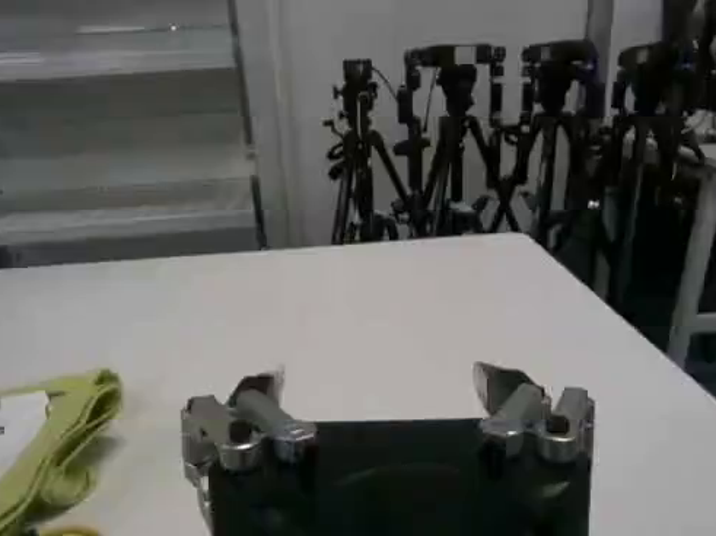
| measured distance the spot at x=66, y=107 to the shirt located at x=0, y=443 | 137 centimeters. |
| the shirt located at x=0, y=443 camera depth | 35 centimeters. |
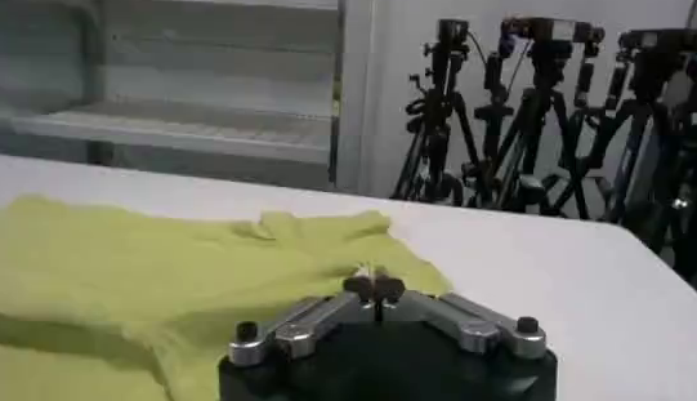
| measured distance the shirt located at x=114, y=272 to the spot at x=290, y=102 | 111 centimeters. |
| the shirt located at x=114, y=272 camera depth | 39 centimeters. |
